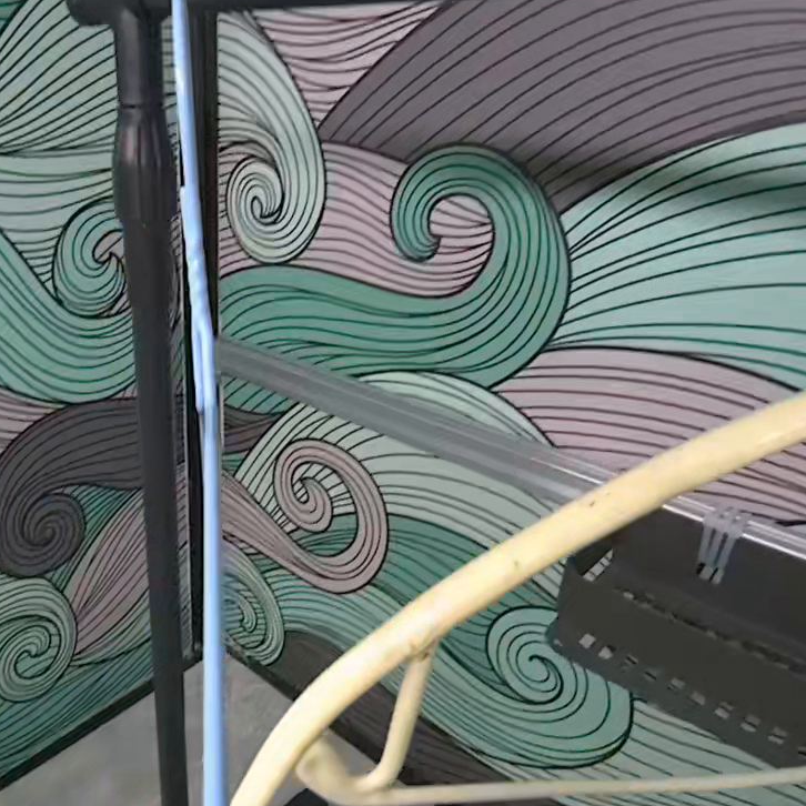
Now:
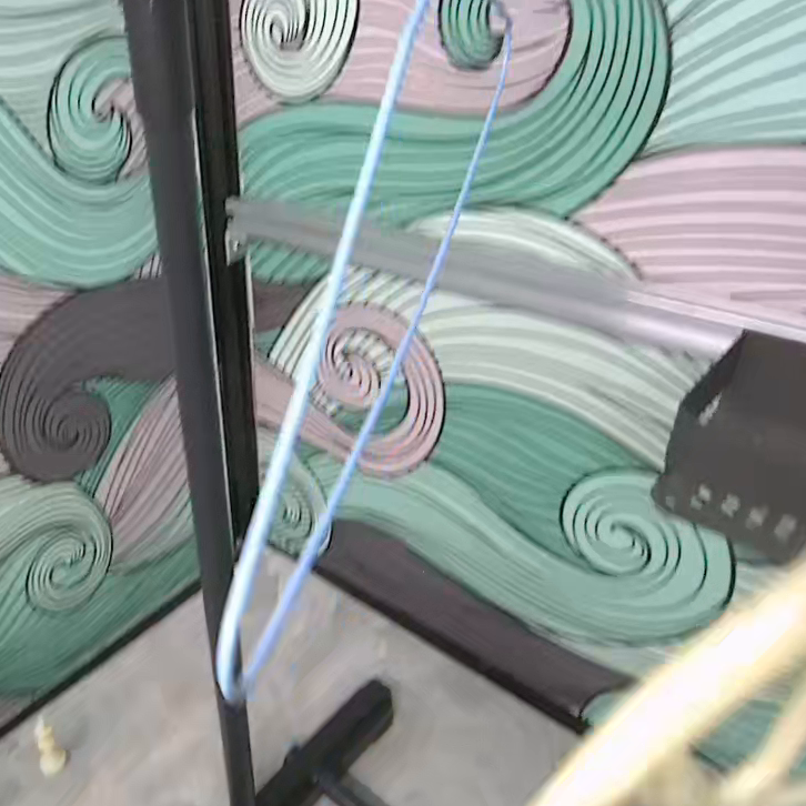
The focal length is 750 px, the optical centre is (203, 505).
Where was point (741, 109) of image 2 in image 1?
[626, 322]
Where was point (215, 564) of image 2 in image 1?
[168, 661]
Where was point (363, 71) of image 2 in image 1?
[326, 248]
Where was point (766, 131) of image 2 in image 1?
[646, 341]
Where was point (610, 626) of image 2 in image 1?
[529, 751]
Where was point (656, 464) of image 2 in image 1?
[558, 605]
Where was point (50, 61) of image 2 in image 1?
[60, 216]
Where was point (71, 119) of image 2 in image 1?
[73, 263]
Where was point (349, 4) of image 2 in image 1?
[317, 195]
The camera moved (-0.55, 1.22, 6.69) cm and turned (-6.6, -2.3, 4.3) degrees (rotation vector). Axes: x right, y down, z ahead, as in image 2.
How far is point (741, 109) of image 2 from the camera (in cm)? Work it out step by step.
Same point in image 1: (626, 322)
Lens distortion: small, but non-square pixels can throw off triangulation
Depth by eye: about 45.3 cm
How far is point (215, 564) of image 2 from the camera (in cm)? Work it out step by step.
Same point in image 1: (168, 661)
Lens distortion: small, but non-square pixels can throw off triangulation
Depth by eye: about 46.7 cm
